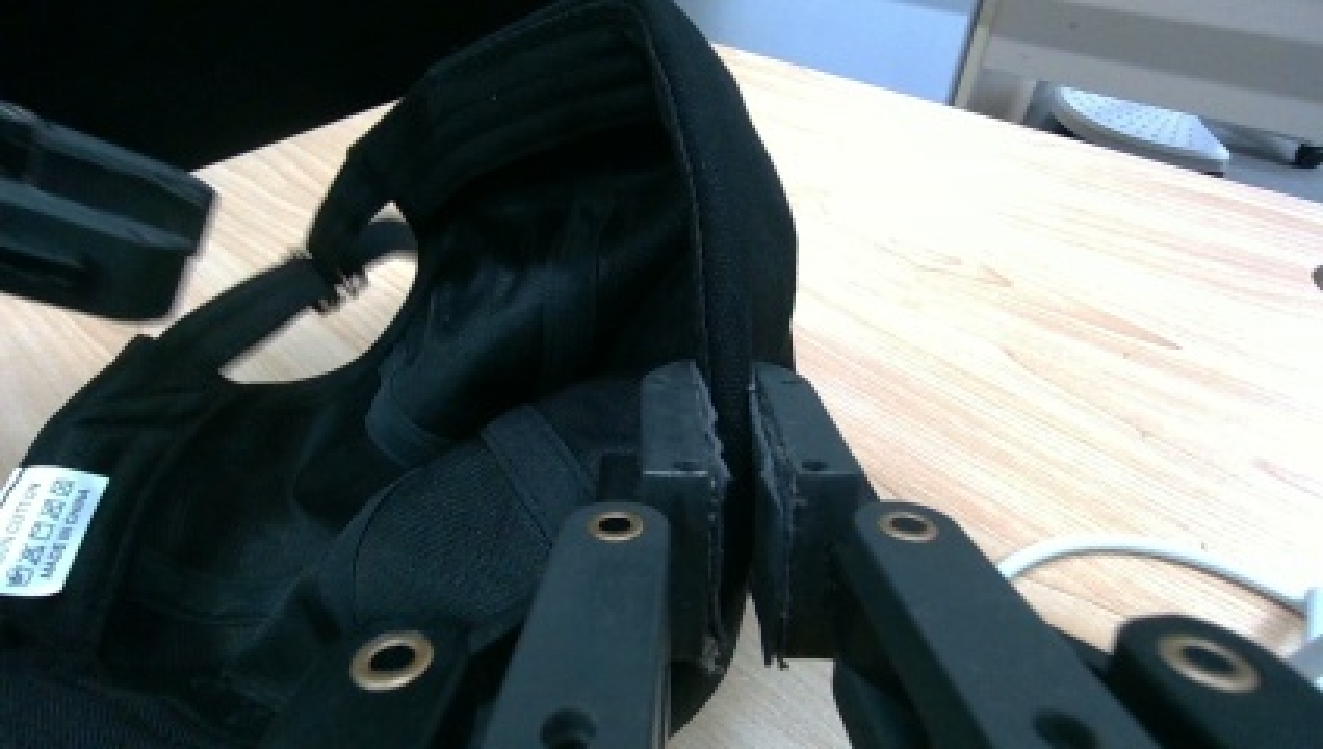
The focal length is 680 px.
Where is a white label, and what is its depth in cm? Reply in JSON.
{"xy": [48, 532], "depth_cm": 15.4}
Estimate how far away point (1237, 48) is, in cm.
104.0
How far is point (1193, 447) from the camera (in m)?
0.244
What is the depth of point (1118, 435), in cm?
24.8
